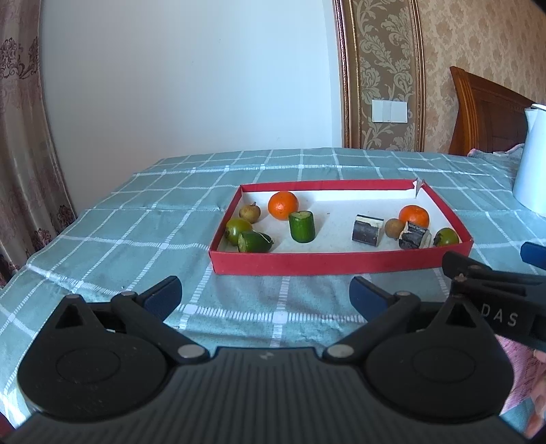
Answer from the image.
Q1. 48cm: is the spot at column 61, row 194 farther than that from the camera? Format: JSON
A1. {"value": true}

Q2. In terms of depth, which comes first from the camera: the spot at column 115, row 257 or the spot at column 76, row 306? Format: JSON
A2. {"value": "spot at column 76, row 306"}

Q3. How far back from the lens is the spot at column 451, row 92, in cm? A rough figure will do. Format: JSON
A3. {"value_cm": 88}

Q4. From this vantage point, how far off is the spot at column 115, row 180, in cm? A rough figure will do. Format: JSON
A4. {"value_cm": 95}

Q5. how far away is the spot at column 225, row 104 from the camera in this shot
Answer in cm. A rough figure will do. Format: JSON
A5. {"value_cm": 87}

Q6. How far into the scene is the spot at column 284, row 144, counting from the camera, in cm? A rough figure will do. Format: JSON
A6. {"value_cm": 97}

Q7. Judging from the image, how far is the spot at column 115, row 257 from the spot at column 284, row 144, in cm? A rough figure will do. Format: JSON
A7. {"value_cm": 78}

